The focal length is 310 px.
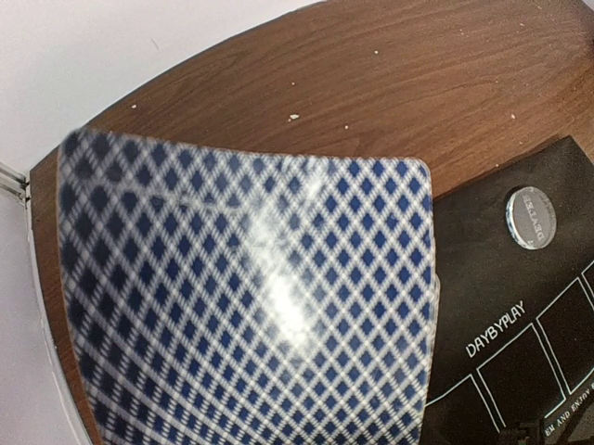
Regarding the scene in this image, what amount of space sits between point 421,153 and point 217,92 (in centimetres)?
23.5

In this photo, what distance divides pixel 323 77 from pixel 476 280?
26.2 centimetres

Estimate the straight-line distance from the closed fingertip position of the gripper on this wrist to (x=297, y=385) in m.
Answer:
0.047

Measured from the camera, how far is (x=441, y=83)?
307 millimetres

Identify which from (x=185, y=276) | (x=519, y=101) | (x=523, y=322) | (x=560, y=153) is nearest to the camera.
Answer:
(x=185, y=276)

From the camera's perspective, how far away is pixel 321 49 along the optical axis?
1.092 ft

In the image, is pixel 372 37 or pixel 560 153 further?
pixel 372 37

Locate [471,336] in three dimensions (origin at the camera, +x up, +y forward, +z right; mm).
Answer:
(-89, 227, 140)

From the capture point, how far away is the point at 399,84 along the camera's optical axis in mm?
309

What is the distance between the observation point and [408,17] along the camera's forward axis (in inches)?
13.58

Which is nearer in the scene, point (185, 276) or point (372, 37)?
point (185, 276)

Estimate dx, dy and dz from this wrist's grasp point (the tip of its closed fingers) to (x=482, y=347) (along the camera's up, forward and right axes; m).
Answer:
(-0.046, 0.130, 0.149)

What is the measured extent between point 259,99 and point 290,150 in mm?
78

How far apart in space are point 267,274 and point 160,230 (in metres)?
0.020

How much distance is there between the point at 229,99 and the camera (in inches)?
12.63

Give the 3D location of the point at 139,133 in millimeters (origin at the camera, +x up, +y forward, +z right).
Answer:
(115, 321, -197)

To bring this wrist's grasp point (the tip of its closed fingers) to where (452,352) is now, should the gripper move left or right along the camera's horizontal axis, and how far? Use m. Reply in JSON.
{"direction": "right", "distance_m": 0.120}

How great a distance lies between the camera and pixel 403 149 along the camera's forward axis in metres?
0.286

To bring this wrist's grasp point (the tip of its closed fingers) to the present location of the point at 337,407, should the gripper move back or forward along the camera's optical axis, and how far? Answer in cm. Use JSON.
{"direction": "back", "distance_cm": 4.0}

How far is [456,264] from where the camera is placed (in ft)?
0.806

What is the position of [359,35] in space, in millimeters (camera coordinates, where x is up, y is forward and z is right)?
(247, 337, 68)

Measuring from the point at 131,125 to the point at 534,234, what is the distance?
0.458m

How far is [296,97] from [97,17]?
10.26 inches

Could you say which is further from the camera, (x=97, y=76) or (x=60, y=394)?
(x=97, y=76)

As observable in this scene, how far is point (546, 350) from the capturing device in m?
0.215

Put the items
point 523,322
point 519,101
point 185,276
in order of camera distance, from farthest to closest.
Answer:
point 519,101, point 523,322, point 185,276

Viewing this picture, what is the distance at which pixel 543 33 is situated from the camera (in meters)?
0.332
